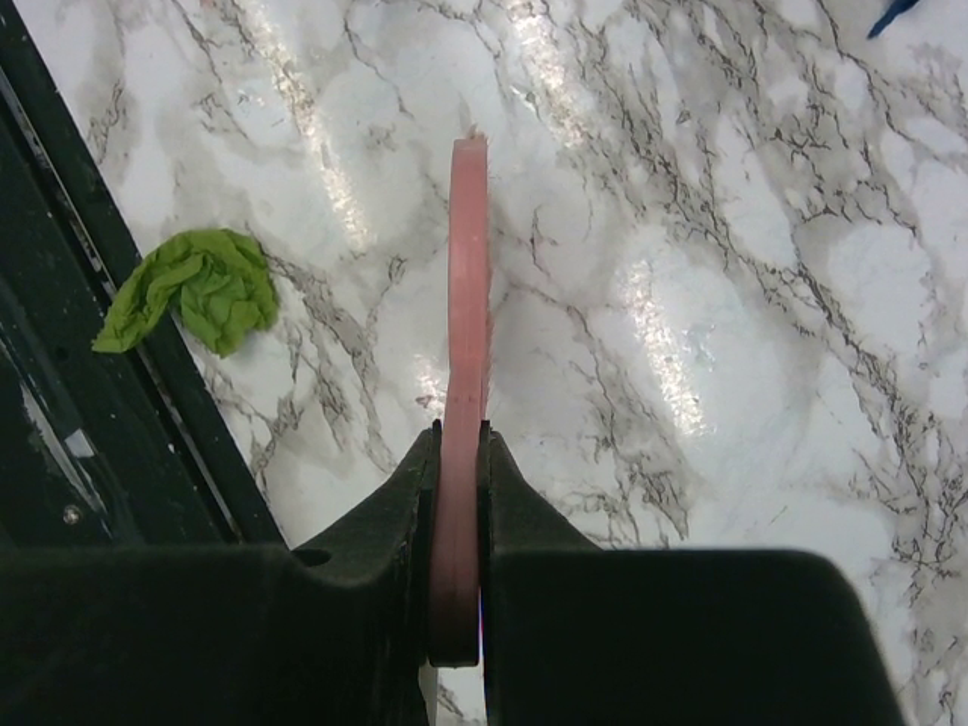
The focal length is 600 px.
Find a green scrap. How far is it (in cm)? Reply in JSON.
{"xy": [191, 288], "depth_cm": 29.0}
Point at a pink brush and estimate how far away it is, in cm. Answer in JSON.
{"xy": [468, 274], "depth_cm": 15.3}
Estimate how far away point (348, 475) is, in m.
0.32
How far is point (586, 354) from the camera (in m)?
0.30
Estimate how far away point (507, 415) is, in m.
0.31
